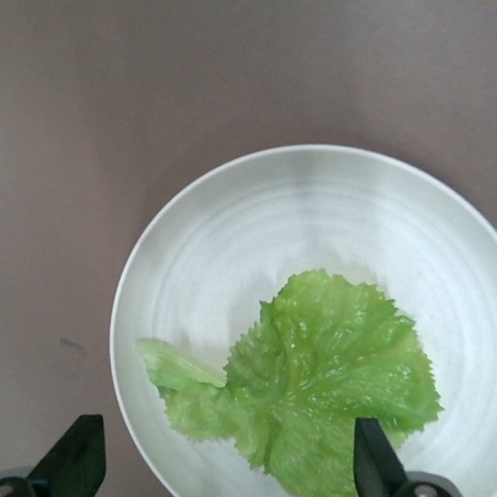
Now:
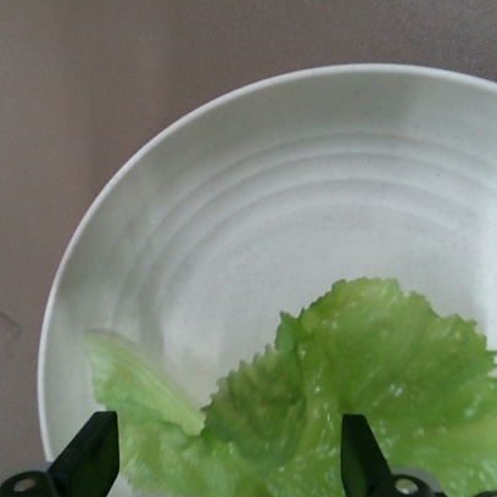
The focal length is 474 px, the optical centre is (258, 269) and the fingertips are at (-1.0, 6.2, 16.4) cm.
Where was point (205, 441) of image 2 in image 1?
[229, 390]
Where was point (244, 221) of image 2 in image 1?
[226, 248]
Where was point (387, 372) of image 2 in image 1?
[331, 325]
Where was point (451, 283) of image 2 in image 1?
[361, 263]
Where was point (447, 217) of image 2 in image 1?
[352, 224]
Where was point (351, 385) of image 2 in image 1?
[311, 337]
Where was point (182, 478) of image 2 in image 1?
[218, 422]
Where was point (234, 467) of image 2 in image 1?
[250, 406]
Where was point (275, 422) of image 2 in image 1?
[269, 368]
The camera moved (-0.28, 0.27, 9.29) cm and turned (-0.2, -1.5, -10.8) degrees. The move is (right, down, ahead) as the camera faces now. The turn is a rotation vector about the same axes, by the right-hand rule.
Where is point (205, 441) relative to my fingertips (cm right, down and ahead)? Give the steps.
Match in image 1: (229, 390)
Lens distortion: small
Without the rotation = (229, 390) rotated by (0.2, 1.5, 10.8) degrees = (219, 382)
Shift in y = 382 - 441 = -59 px
Pixels from centre = 382 - 269 = 113 px
Depth = (focal length * move down - pixels from centre * move ahead) / shift = (474 * 0.27 - 113 * 9.29) / (-59) = (127.98 - 1049.77) / (-59) = -921.79 / (-59) = 15.6 cm
Right of the camera = (x - centre x) * depth / focal length = (205 - 258) * 15.6 / 474 = -1.7 cm
Down from the camera = (y - centre y) * depth / focal length = (441 - 269) * 15.6 / 474 = 5.7 cm
Offset = (right, down, depth) - fingertips = (-1.7, 5.7, 15.6) - (-1.0, 6.2, 16.4) = (-0.7, -0.5, -0.8) cm
Between the fingers? yes
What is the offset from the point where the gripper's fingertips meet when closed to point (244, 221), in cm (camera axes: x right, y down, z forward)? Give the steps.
Match in image 1: (226, 248)
Lens distortion: small
Without the rotation = (226, 248) rotated by (0.2, 1.5, 10.8) degrees = (243, 242)
Shift in y = 242 - 221 = 21 px
Pixels from centre = 242 - 269 = -27 px
Depth = (focal length * move down - pixels from centre * move ahead) / shift = (474 * 0.27 - (-27) * 9.29) / 21 = (127.98 - (-250.83)) / 21 = 378.81 / 21 = 18.0 cm
Right of the camera = (x - centre x) * depth / focal length = (244 - 258) * 18.0 / 474 = -0.5 cm
Down from the camera = (y - centre y) * depth / focal length = (221 - 269) * 18.0 / 474 = -1.8 cm
Offset = (right, down, depth) - fingertips = (-0.5, -1.8, 18.0) - (-1.0, 6.2, 16.4) = (0.5, -8.0, 1.6) cm
Between the fingers? no
